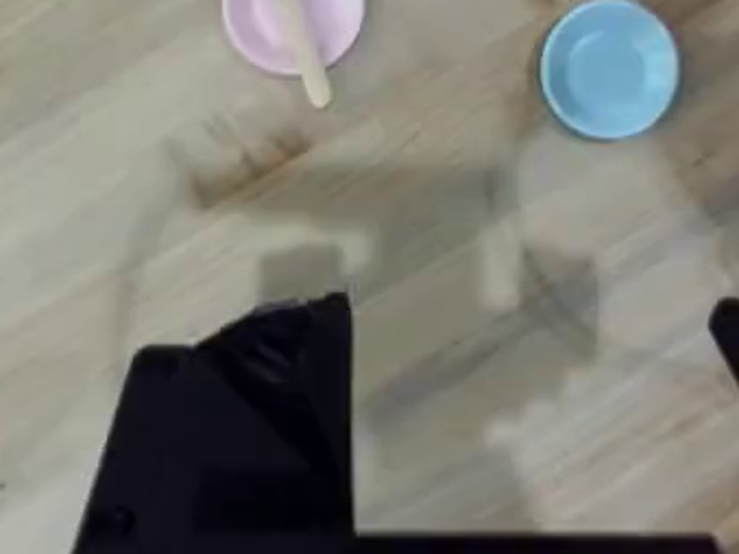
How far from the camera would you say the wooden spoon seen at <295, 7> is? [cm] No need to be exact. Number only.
44
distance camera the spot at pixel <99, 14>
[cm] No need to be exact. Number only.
44
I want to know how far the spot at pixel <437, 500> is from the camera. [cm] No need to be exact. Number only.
47
